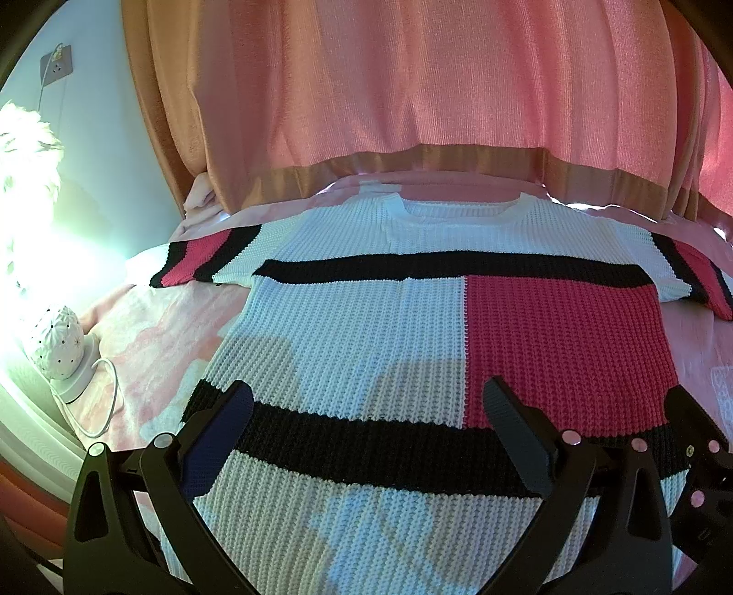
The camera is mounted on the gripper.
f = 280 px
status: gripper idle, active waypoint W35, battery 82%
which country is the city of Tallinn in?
Tallinn is in Estonia.
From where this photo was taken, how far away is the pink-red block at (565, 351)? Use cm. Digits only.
18.9
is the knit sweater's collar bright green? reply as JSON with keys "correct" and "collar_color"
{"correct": false, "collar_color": "white"}
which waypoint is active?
The active waypoint is W35.
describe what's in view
A knit sweater with black bands and a red section is spread out flat in front of pink curtains, with a bright light at the left and dark gripper parts along the bottom.
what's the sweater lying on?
It's lying on pale pink fabric.
